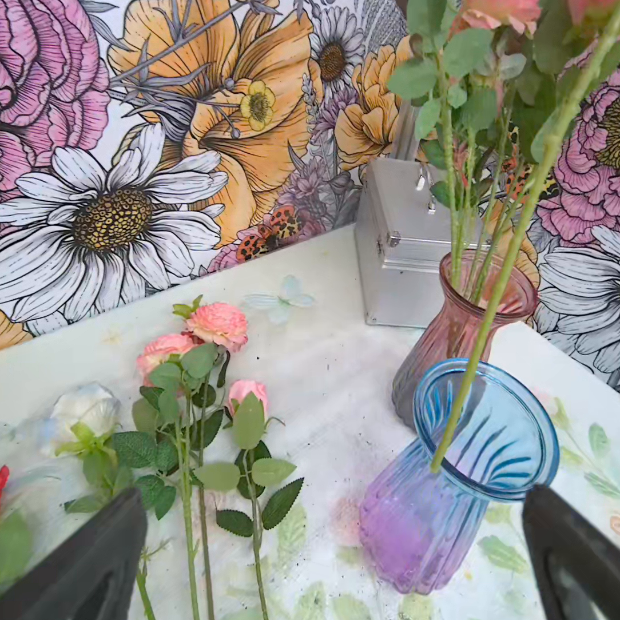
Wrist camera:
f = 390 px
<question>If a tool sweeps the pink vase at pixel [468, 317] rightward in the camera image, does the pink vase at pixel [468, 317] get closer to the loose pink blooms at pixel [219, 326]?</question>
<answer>no</answer>
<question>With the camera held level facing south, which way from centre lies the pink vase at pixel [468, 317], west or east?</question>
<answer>west</answer>
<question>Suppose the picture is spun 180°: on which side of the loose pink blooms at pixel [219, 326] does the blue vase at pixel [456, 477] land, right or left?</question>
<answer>left</answer>
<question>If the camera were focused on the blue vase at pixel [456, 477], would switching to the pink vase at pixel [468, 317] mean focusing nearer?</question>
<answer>no</answer>
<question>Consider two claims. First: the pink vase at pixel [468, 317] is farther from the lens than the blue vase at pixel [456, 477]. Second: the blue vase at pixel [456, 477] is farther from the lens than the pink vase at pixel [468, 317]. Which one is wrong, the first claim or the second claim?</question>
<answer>the second claim</answer>
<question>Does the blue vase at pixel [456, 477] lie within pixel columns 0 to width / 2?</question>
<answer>no</answer>
